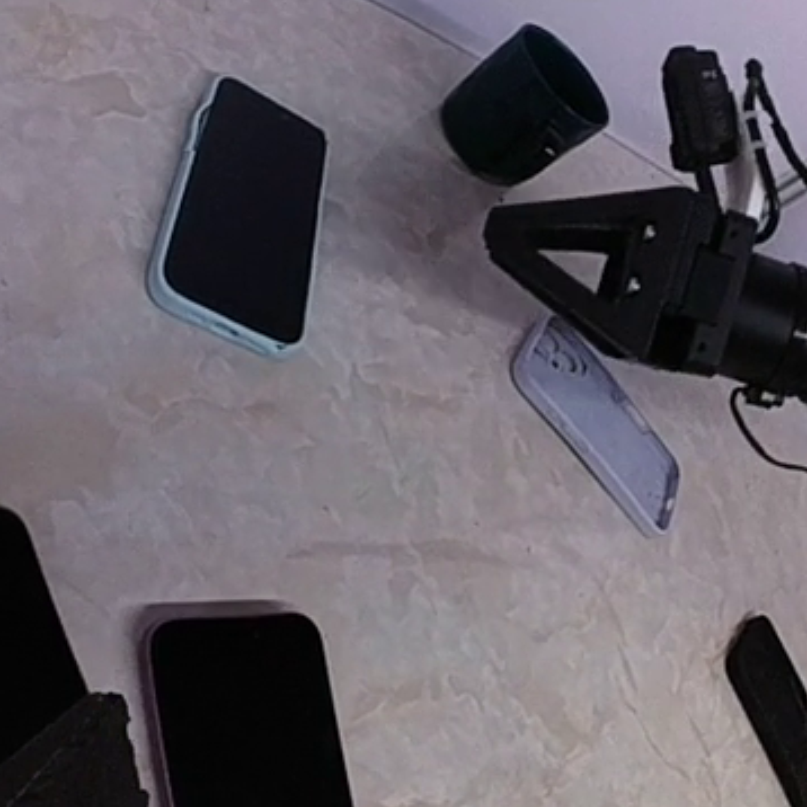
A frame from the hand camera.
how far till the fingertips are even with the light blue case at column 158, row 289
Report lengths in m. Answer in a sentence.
Along where the gripper points, the separation between its tips and the light blue case at column 158, row 289 is 0.224m.
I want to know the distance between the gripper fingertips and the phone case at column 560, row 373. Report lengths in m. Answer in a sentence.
Distance from the claw tips to the phone case at column 560, row 373 is estimated at 0.406m.
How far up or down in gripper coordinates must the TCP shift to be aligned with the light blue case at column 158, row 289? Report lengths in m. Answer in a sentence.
In the gripper's own frame, the vertical correction needed to align with the light blue case at column 158, row 289 is 0.027m down.
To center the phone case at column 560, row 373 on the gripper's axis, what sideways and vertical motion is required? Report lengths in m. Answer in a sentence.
The alignment correction needed for the phone case at column 560, row 373 in the gripper's frame is 0.063m right and 0.145m down.
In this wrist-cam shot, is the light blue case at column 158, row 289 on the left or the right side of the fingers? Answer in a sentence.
With the gripper as reference, the light blue case at column 158, row 289 sits to the left.
